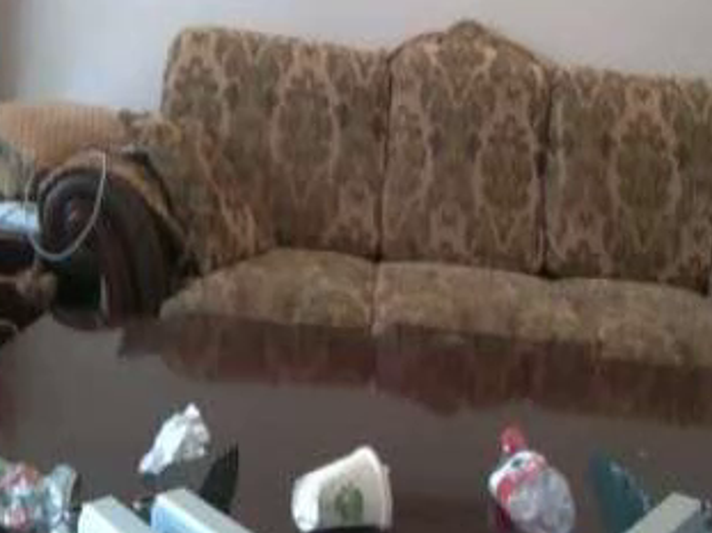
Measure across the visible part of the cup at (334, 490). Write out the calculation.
Actual size ≈ 10.8 cm
Edge pixels: (290, 494), (388, 486)
Size in the image = √((388 - 290)² + (494 - 486)²) = 98 px
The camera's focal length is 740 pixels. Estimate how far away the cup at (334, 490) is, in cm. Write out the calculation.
Depth = focal length × actual size / size in the image = 740 × 10.8 / 98 = 81.6 cm
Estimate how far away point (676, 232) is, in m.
2.343
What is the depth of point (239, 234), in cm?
208.6
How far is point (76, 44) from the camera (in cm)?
267.5
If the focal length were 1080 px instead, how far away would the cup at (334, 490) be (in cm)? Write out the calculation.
Depth = focal length × actual size / size in the image = 1080 × 10.8 / 98 = 119.0 cm
